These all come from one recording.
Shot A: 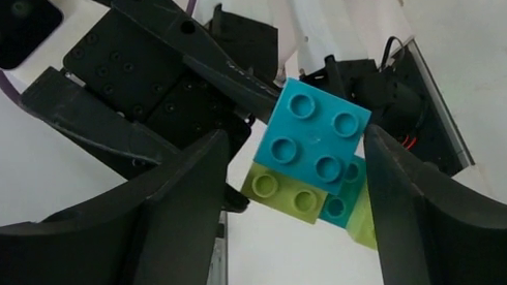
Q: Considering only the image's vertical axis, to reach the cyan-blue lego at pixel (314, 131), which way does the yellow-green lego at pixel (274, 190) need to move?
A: Up.
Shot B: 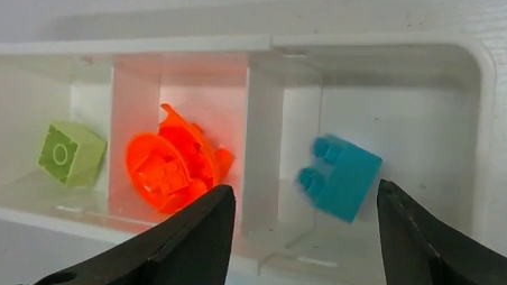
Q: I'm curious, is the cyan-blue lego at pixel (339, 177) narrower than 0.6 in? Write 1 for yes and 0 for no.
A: 0
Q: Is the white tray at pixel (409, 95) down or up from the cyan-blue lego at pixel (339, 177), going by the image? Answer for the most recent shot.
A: Up.
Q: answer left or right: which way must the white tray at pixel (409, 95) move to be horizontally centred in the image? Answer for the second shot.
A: Left.
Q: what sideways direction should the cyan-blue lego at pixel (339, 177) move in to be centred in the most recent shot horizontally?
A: Left.
